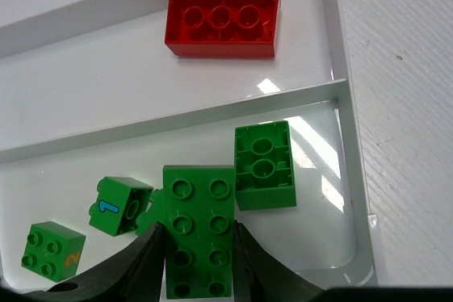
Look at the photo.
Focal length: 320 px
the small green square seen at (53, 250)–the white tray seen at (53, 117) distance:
97 mm
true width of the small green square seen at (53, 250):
36 mm
